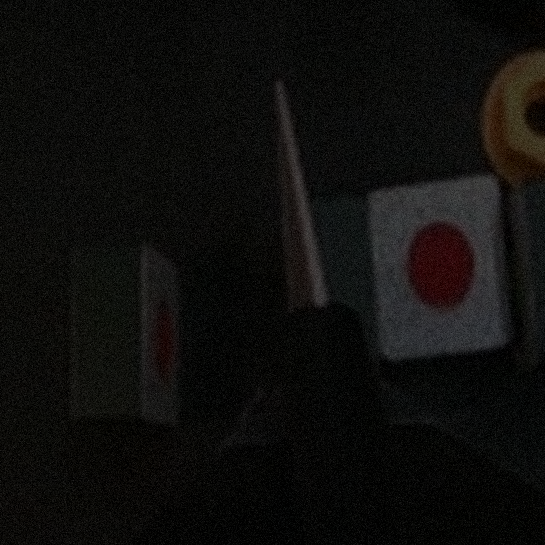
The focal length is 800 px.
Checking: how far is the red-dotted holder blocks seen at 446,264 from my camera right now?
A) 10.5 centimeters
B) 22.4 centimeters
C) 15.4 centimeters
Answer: B)
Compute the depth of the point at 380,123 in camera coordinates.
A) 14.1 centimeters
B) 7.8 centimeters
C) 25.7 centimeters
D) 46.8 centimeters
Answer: C)
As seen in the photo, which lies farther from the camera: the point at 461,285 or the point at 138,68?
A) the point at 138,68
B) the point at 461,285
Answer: A)
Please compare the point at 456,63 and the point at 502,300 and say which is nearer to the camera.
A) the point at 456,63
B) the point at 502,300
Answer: B)
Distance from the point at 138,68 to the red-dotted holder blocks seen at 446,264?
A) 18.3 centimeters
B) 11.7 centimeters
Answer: B)
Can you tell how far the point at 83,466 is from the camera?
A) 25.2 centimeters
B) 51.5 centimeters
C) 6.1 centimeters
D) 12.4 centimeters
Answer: A)
